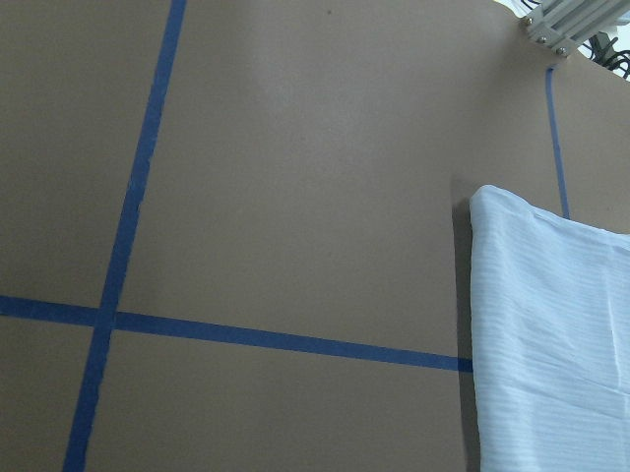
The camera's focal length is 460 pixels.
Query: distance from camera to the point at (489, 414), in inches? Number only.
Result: 13.0
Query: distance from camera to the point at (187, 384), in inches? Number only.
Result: 10.0
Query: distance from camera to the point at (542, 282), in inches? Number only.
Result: 16.1
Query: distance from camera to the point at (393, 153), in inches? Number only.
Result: 14.9
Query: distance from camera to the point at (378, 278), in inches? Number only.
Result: 13.1
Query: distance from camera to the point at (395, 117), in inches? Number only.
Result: 15.5
